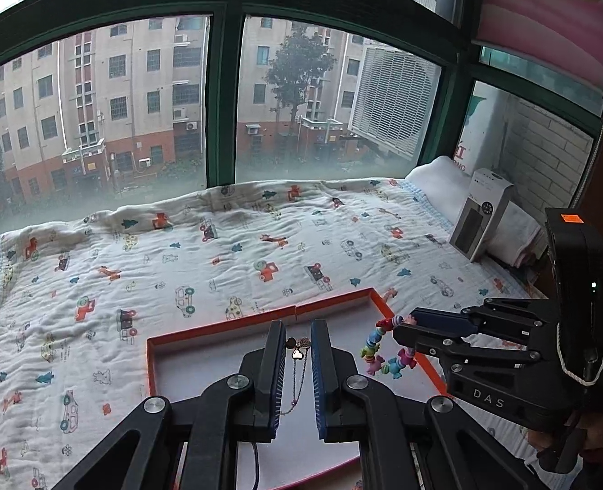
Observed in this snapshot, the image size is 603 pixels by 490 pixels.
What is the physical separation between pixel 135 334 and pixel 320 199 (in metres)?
0.441

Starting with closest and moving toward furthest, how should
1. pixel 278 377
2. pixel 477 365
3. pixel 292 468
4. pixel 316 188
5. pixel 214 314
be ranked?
1. pixel 278 377
2. pixel 477 365
3. pixel 292 468
4. pixel 214 314
5. pixel 316 188

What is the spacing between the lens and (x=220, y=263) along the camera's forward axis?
1.337 ft

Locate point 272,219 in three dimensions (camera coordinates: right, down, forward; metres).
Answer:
(-0.055, -0.048, 0.512)

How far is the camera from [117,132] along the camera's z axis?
1.227ft

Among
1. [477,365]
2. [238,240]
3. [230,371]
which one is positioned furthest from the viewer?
[238,240]

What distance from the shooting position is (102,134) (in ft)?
1.180

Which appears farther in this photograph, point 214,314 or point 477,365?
point 214,314

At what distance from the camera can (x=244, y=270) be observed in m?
0.405

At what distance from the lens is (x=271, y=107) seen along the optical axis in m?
0.485

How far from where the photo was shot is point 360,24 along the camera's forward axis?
400mm

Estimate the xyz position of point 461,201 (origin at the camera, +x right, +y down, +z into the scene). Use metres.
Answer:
(0.387, -0.107, 0.585)

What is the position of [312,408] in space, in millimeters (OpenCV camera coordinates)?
(12, 172, 256)

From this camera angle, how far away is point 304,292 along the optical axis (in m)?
0.390

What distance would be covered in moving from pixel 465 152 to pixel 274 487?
1.108m

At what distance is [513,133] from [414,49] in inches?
27.49

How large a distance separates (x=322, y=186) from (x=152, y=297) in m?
0.431

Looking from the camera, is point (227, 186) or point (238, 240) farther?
point (227, 186)

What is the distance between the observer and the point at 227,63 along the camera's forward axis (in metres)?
0.367

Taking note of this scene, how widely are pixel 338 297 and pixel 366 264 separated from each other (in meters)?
0.122

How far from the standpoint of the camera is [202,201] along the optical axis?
483mm

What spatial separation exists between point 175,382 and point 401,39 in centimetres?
72.4

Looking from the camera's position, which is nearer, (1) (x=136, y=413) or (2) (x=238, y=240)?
(1) (x=136, y=413)
